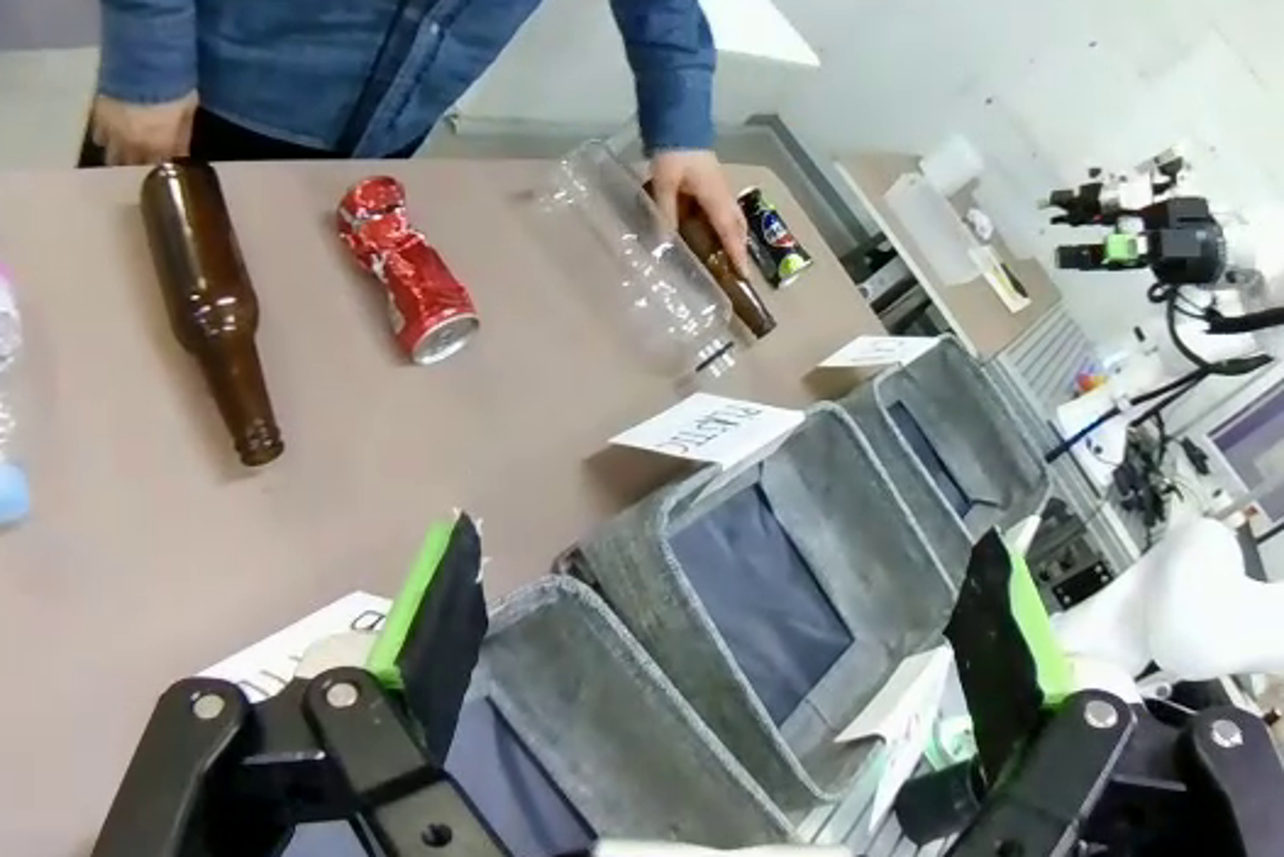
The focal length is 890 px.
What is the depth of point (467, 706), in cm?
46.1
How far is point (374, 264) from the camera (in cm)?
59.0
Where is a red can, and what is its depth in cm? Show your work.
Location: (406, 269)
Edges: (360, 181), (450, 352)
Apparent size = √((450 − 360)² + (352 − 181)²) = 193 px
True size ≈ 13.7 cm
Distance from the camera = focal length × true size ÷ apparent size = 890 × 13.7 ÷ 193 = 63.2 cm
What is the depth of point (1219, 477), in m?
2.510
